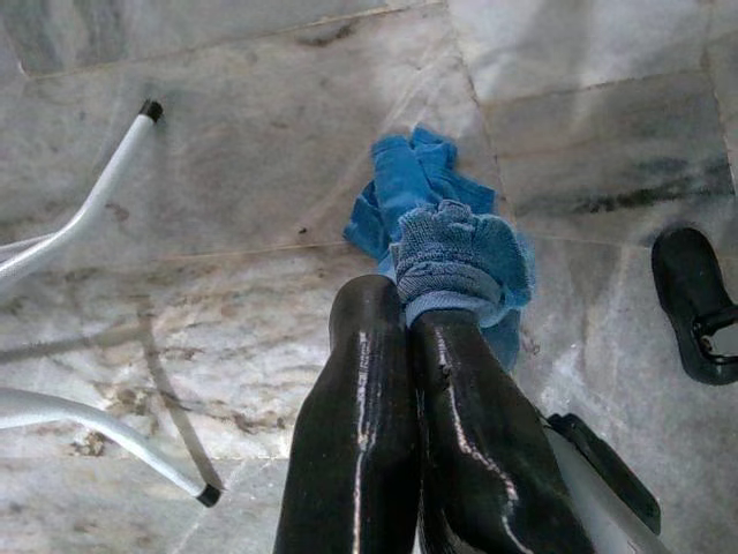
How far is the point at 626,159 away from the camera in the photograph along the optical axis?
593 mm

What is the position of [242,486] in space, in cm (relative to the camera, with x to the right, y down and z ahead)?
(-19.6, 32.1, 70.0)

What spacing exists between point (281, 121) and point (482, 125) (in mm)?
281

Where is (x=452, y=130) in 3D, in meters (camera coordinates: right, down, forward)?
(0.108, -0.193, 0.623)

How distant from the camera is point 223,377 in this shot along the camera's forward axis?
700 millimetres

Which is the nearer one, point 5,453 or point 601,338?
point 601,338

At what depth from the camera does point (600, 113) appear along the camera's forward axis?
596 millimetres

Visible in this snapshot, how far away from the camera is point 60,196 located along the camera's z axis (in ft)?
2.422

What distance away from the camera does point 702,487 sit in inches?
23.33

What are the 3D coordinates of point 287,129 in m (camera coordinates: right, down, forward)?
(-0.121, -0.207, 0.663)

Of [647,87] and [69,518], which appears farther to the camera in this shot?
[69,518]

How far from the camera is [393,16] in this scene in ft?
2.061

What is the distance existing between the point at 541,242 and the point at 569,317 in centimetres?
10.6

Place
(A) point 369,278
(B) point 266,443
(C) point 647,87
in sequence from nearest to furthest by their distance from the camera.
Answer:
(A) point 369,278 → (C) point 647,87 → (B) point 266,443

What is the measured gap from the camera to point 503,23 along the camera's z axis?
1.991 feet

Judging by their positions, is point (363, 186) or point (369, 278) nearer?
point (369, 278)

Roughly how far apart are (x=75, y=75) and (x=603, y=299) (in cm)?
85.3

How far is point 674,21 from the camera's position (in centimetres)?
57.9

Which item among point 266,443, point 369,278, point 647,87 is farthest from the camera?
point 266,443

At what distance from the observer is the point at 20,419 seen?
596 millimetres

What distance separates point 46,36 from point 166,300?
0.465 m

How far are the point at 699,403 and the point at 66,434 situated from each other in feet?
3.089

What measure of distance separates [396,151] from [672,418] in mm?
501
